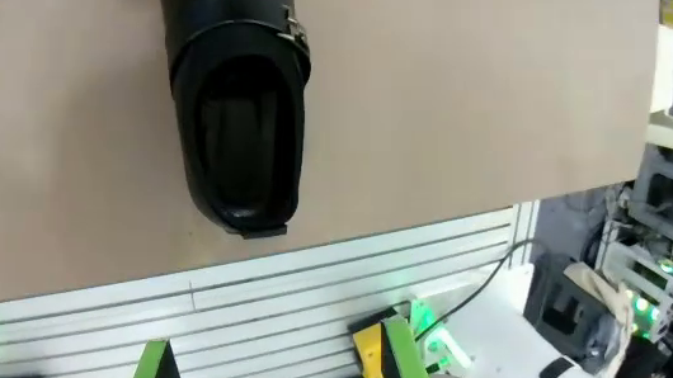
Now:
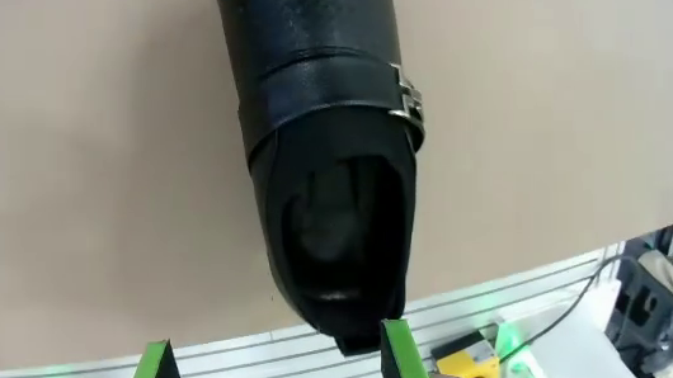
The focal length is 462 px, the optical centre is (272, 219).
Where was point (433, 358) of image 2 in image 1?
[350, 333]
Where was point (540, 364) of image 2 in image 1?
[456, 340]
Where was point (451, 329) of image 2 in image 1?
[366, 304]
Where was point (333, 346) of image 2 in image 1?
[252, 319]
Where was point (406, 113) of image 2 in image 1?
[292, 38]
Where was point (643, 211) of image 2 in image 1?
[537, 176]
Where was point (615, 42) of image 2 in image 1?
[495, 19]
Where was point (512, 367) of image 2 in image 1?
[429, 345]
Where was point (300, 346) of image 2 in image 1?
[221, 317]
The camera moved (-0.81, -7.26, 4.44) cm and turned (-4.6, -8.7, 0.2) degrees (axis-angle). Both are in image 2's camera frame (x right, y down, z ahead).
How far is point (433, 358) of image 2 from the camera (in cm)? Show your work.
Match in image 1: (350, 333)
Lens distortion: too large to triangulate
Estimated depth: about 57.0 cm
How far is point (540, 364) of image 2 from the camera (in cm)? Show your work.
Match in image 1: (456, 340)
Lens distortion: too large to triangulate
Estimated depth: about 53.3 cm
